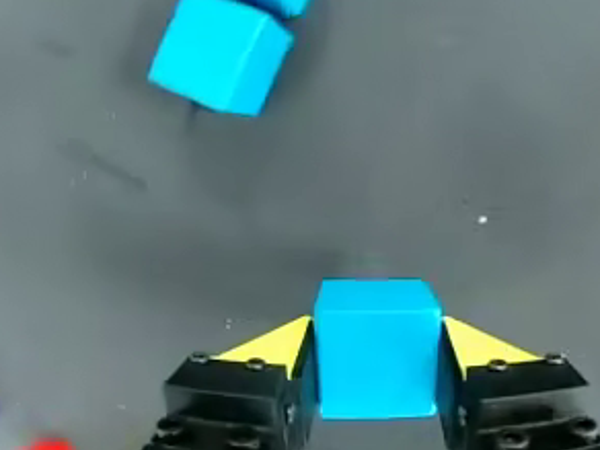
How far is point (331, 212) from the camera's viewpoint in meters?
0.147

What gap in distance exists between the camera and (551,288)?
134 millimetres

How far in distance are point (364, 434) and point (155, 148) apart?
13.8 centimetres

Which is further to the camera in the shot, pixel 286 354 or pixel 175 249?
pixel 175 249

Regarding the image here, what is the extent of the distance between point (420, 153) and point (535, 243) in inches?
2.03

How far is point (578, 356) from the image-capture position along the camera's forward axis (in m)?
0.136

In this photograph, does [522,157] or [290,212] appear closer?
[522,157]

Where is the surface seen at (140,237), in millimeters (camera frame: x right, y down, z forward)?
(-64, 6, 166)

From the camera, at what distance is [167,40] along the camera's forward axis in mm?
120

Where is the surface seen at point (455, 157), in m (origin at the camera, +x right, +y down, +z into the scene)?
(0.051, -0.022, 0.134)

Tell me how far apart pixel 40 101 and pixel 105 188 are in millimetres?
56

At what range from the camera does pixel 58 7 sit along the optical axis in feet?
0.520

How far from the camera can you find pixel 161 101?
0.505 feet

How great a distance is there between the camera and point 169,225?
16.2cm

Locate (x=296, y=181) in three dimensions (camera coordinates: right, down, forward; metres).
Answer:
(-0.001, -0.015, 0.147)

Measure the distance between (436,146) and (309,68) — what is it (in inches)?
1.98

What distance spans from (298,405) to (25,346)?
191 mm

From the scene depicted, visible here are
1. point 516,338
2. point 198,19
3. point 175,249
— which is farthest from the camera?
point 175,249

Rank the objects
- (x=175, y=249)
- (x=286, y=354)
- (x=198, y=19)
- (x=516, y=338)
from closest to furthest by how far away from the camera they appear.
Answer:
(x=286, y=354)
(x=198, y=19)
(x=516, y=338)
(x=175, y=249)

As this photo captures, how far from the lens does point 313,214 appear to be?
0.486 feet

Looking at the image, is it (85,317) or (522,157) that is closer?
(522,157)

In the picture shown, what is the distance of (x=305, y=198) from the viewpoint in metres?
0.148

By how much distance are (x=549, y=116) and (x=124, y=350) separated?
0.196 meters
